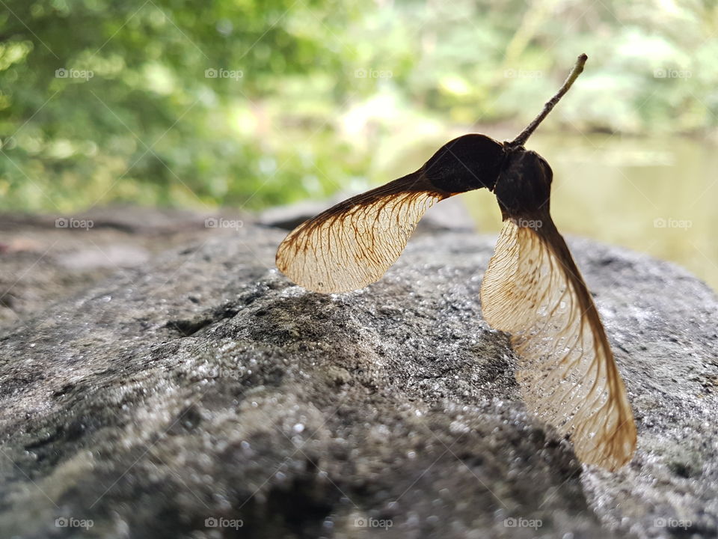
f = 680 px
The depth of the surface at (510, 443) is 0.073 metres.
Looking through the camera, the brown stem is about 0.079 metres away.
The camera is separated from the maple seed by 0.084 metres.
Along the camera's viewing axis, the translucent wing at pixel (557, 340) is 0.075 metres out.
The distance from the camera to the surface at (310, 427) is 0.070 metres.
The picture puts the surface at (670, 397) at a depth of 0.084 metres.
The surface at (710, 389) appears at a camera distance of 0.086 metres.
